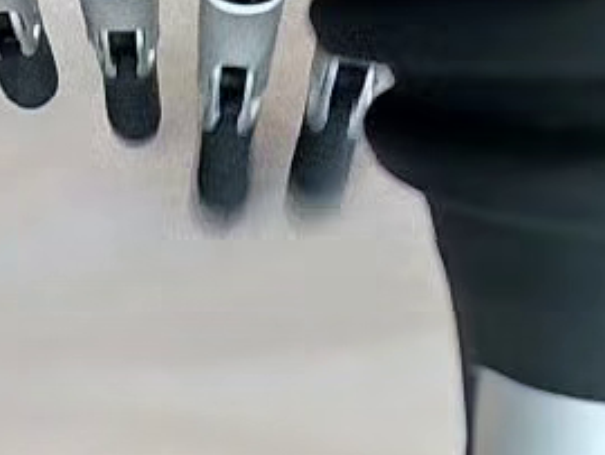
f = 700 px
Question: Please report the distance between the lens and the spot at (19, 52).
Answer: 6.8 inches or so.

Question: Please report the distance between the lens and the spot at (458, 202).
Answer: 2.4 inches or so.

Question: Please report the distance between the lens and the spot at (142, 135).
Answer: 7.5 inches or so.

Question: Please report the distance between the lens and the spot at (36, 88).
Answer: 7.7 inches or so.

